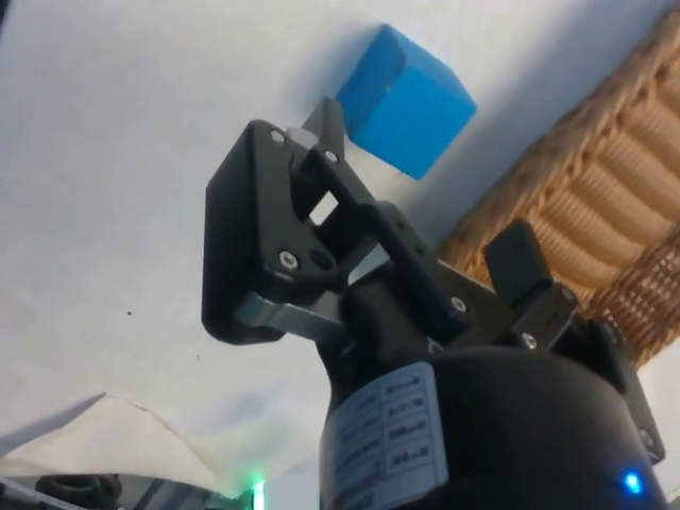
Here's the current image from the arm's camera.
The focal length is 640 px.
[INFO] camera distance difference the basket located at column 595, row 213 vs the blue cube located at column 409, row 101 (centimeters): 11.3
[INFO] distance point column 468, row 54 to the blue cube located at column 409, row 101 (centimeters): 6.8
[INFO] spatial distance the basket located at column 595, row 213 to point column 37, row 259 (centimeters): 36.4
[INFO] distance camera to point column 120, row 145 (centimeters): 36.8
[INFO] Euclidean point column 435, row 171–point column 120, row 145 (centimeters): 19.0
